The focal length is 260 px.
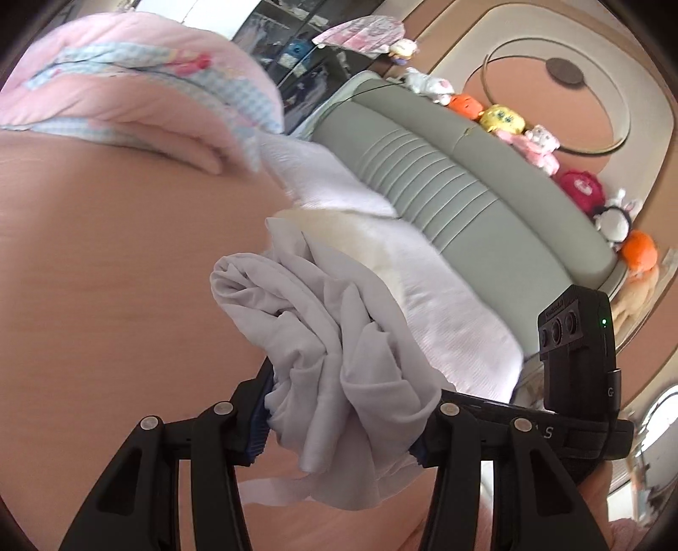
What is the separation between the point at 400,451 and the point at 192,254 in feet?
1.188

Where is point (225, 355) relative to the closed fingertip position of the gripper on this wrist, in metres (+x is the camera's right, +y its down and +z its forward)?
(-0.120, 0.037, 0.133)

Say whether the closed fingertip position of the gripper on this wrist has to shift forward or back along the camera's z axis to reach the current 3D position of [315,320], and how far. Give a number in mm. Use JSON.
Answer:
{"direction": "back", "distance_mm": 36}

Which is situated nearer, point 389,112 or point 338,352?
point 338,352

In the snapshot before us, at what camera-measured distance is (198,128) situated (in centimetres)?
43.8

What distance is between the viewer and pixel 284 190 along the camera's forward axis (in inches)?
27.43

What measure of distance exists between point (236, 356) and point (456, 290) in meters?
0.575

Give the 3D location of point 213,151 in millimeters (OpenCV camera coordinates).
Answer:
(-292, -334, 515)

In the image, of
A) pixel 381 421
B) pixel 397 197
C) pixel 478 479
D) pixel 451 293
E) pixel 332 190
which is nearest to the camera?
pixel 478 479

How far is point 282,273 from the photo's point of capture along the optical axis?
0.107 metres

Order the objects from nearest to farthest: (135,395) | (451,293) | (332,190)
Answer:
1. (135,395)
2. (451,293)
3. (332,190)

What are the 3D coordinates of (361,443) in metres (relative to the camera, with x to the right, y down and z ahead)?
(0.009, 0.053, 0.079)

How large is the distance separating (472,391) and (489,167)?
760 mm

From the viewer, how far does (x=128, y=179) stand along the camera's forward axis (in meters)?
0.345

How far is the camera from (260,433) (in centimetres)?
7.6

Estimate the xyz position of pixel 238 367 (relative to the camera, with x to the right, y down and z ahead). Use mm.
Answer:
(-105, 84, 264)

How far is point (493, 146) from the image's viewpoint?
0.719 meters

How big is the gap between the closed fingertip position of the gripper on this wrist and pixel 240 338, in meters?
0.197

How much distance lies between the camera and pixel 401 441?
7.3cm

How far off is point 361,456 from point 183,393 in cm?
20.3

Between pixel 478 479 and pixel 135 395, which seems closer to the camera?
pixel 478 479

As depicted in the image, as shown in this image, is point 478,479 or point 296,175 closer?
point 478,479

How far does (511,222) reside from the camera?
69.3 cm

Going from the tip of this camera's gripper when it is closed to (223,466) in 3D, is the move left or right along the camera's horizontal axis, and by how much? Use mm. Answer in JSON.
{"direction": "left", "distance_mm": 28}

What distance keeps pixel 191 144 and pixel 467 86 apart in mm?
1212

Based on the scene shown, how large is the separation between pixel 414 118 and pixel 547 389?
1.136 m

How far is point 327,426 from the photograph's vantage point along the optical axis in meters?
0.076
